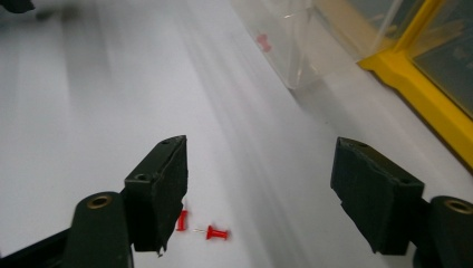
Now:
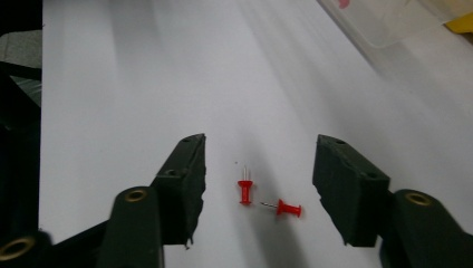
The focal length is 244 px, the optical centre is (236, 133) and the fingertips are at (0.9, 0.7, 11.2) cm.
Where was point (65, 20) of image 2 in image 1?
[19, 57]
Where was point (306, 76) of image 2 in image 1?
[239, 110]
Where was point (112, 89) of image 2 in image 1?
[64, 124]
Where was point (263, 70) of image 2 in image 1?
[203, 105]
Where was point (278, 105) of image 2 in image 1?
[214, 138]
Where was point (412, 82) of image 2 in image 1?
[328, 114]
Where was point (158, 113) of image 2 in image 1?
[108, 148]
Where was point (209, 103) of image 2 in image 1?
[153, 138]
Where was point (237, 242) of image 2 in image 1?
[172, 266]
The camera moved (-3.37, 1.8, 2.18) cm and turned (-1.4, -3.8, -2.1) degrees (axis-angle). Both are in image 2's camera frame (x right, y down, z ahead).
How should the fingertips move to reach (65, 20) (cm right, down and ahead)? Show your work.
Match in image 1: (19, 57)
Lens distortion: small
With the camera's turn undone = (19, 57) rotated by (1.4, 3.8, 2.1) degrees = (48, 47)
Shift in y = 47 − 20 = 27 px
Pixels from centre = 47 − 133 = -86 px
Depth = (focal length × move down − pixels from centre × move ahead) / shift = (244 × 1.8 − (-86) × 2.18) / 27 = (439.2 − (-187.48)) / 27 = 626.68 / 27 = 23.2 cm
Right of the camera ≈ -16.5 cm
Down from the camera ≈ -10.9 cm
From the fingertips = (right, down, depth) − fingertips = (-16.5, -10.9, 23.2) − (0.9, 0.7, 11.2) = (-17.4, -11.6, 12.0) cm
Would the fingertips close on that exact spot? no
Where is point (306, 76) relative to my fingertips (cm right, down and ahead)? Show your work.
Match in image 1: (239, 110)
Lens distortion: small
With the camera's turn undone = (239, 110) rotated by (1.4, 3.8, 2.1) degrees = (256, 104)
Shift in x = 256 − 306 = -50 px
Pixels from centre = 256 − 236 = 20 px
Depth = (focal length × move right − pixels from centre × move ahead) / shift = (244 × (-3.37) − 20 × 2.18) / (-50) = (-822.28 − 43.6) / (-50) = -865.88 / (-50) = 17.3 cm
Right of the camera = (x − centre x) × depth / focal length = (306 − 236) × 17.3 / 244 = 5.0 cm
Down from the camera = (y − centre y) × depth / focal length = (76 − 133) × 17.3 / 244 = -4.0 cm
From the fingertips = (right, down, depth) − fingertips = (5.0, -4.0, 17.3) − (0.9, 0.7, 11.2) = (4.1, -4.7, 6.1) cm
Would the fingertips close on that exact spot? no
